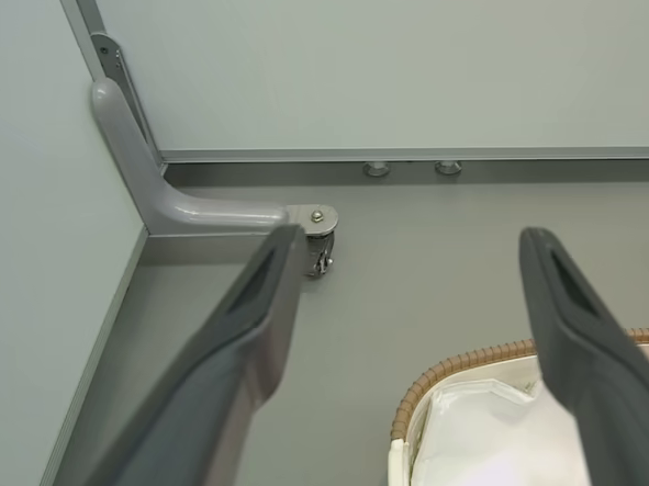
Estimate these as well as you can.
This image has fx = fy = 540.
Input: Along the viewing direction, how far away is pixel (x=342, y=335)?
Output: 59.4 cm, roughly.
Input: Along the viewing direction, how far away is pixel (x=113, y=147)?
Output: 52.8 cm, roughly.
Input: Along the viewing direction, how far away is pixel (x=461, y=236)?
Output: 67.6 cm, roughly.
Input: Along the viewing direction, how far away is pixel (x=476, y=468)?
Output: 41.7 cm, roughly.
